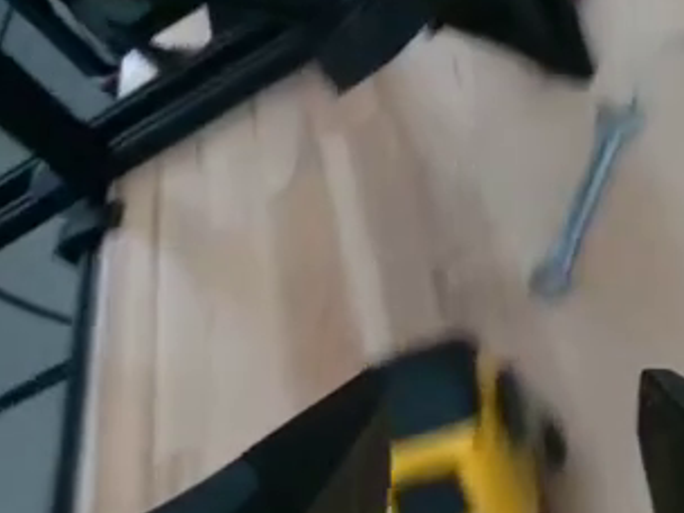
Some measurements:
For pixel (205, 203) and pixel (113, 109), whose distance to the camera is larger?

pixel (113, 109)

pixel (509, 106) further than 20 cm from cam
Answer yes or no.

yes

Which of these is closer to the viewer: pixel (37, 336) or pixel (300, 151)?

pixel (300, 151)

What's the camera's distance to pixel (113, 149)?

~59.7 cm

how far is it pixel (525, 237) to pixel (205, 203)

~24.9 cm

